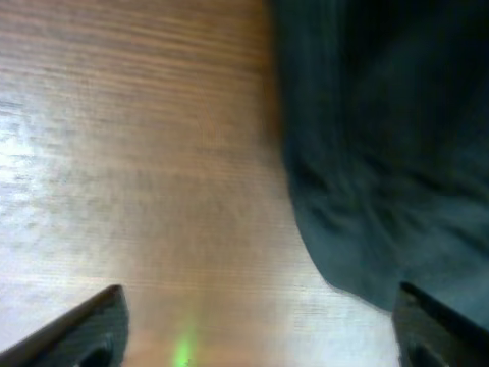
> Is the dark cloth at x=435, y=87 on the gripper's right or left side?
right
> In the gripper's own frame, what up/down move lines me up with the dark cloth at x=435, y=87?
55 millimetres up
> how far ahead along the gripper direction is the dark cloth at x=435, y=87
32 millimetres
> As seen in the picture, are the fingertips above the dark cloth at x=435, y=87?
no
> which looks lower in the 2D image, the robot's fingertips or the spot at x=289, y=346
the spot at x=289, y=346
